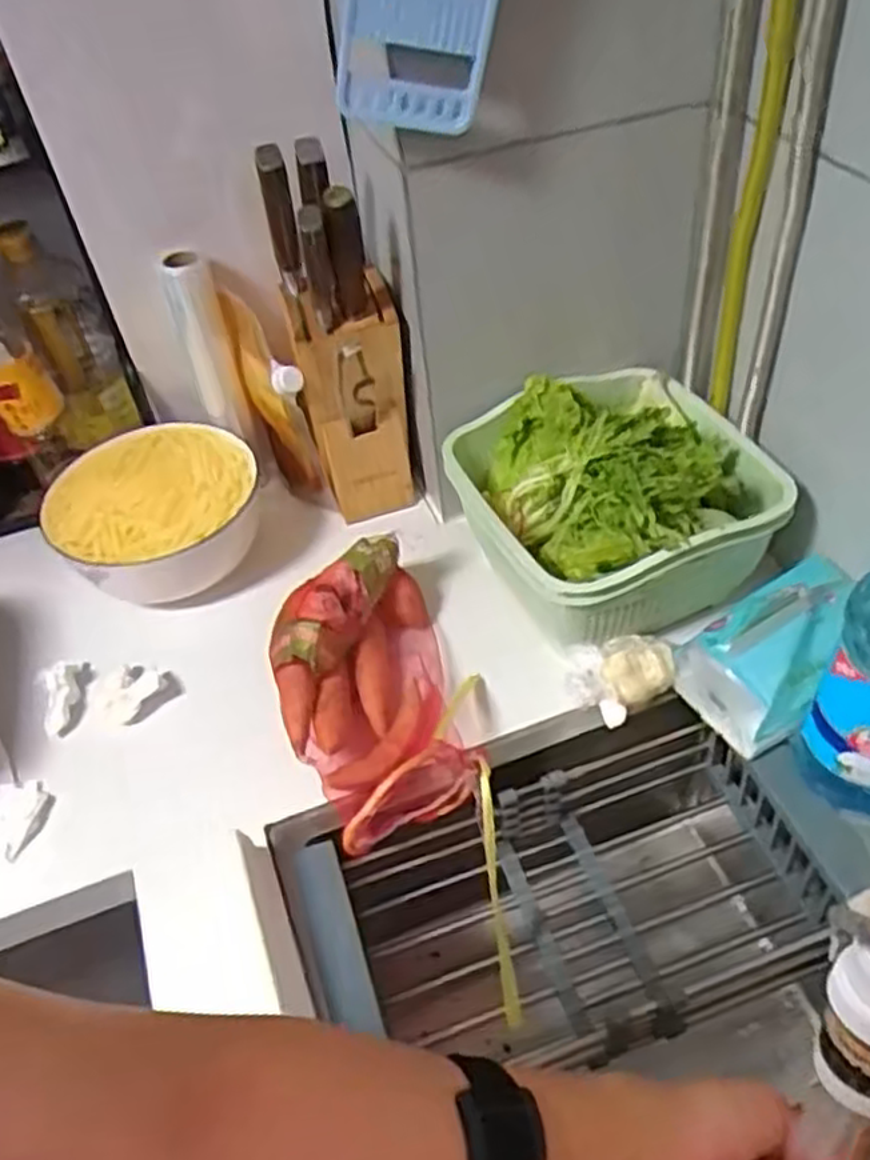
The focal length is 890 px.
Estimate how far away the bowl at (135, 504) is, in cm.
84.4
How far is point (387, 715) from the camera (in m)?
0.660
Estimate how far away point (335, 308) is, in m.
0.767
